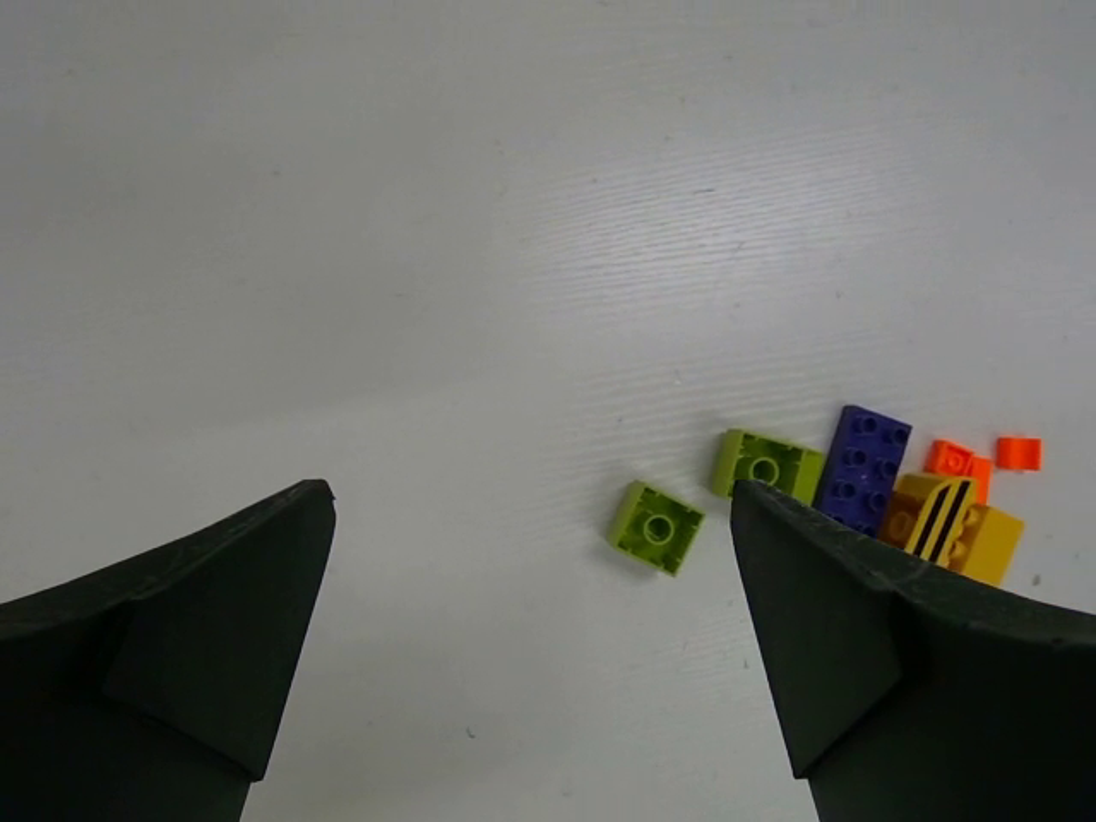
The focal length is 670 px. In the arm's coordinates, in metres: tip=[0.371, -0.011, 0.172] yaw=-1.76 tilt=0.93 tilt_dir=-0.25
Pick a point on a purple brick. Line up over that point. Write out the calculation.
Purple brick: at (869, 440)
Where the gripper would land: (515, 469)
Error right in the image ≈ 0.165 m
Error up in the image ≈ 0.012 m
Image right, in the arm's axes = (cos(yaw), sin(yaw)) = (cos(-1.76), sin(-1.76)) = (-0.188, -0.982)
Image up, in the arm's axes = (-sin(yaw), cos(yaw)) = (0.982, -0.188)
Move = error right × image right + error up × image up = 0.165 × (-0.188, -0.982) + 0.012 × (0.982, -0.188) = (-0.019, -0.164) m
Goal = tip + move = (0.371, -0.011) + (-0.019, -0.164) = (0.352, -0.175) m
Distance to move = √((-0.019)² + (-0.164)²) = 0.165 m
Lined up already (within 0.02 m)? 0.165 ≥ 0.02, so no
